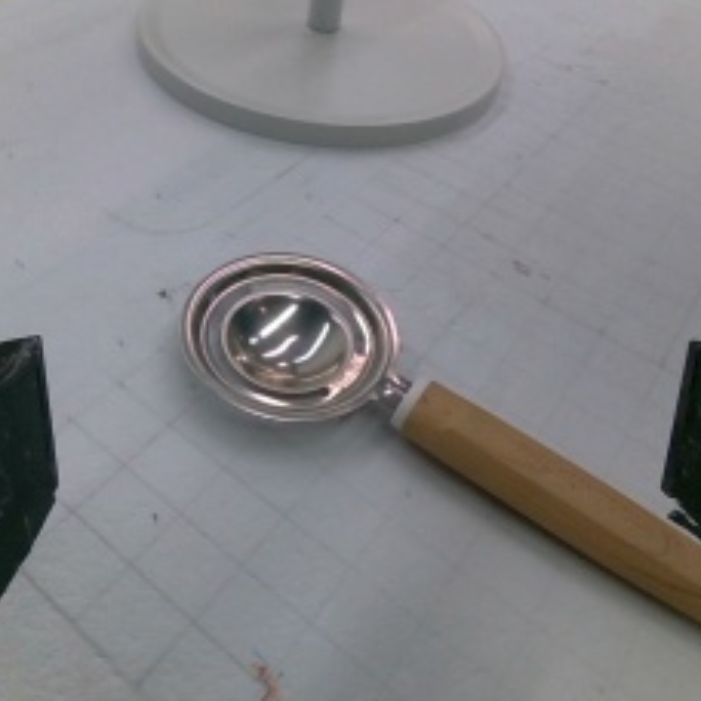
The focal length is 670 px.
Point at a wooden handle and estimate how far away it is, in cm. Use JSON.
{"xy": [511, 465], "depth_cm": 19.3}
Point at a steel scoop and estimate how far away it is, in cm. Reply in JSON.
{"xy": [290, 327], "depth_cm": 22.8}
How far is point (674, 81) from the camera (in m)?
0.401
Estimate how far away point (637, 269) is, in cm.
28.3
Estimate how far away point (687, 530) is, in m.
0.202
